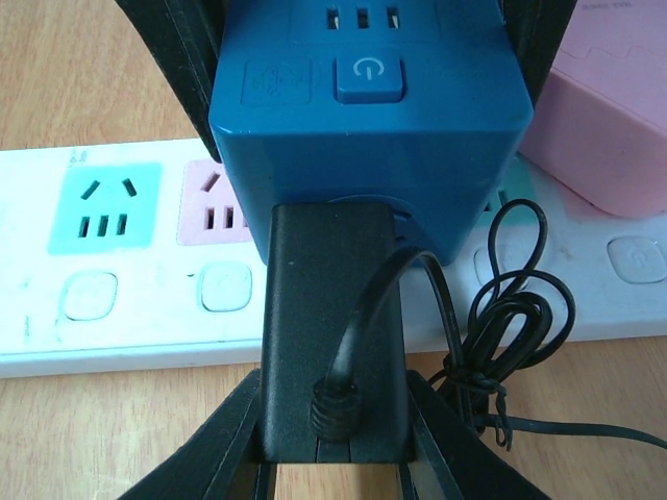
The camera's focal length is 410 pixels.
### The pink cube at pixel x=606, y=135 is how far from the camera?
around 114 millimeters

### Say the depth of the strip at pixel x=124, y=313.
around 122 millimeters

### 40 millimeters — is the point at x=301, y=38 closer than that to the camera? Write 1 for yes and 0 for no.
0

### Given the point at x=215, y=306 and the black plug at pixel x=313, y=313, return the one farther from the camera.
the point at x=215, y=306

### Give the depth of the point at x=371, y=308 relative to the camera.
around 65 millimeters

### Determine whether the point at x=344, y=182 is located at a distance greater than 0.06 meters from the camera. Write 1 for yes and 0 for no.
1

